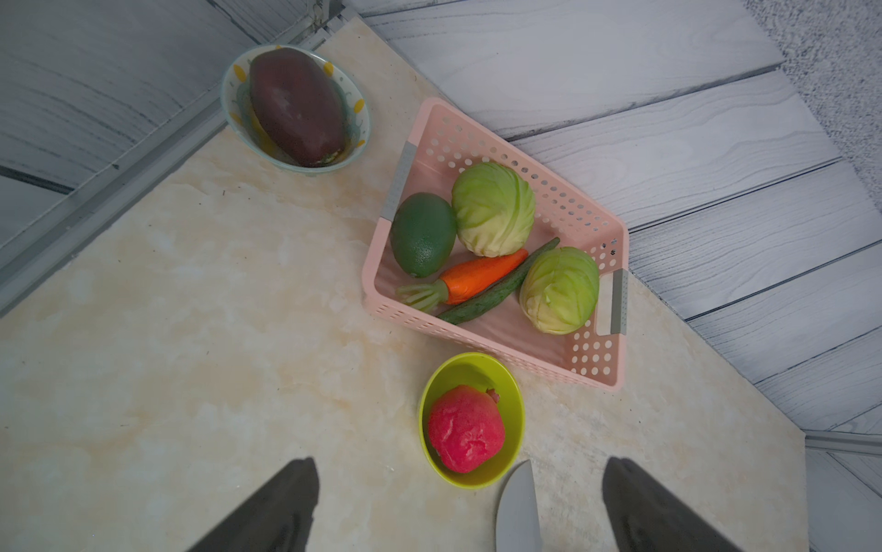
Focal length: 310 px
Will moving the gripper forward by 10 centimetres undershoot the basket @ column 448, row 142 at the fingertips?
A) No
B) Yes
B)
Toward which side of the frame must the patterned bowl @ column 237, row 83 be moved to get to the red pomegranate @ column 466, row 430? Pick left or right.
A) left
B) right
B)
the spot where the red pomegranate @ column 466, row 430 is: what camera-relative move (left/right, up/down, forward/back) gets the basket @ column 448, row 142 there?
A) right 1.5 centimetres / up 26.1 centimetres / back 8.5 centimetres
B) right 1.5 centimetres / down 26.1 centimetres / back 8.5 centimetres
B)
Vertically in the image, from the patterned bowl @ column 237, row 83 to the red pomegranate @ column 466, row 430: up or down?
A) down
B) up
A)
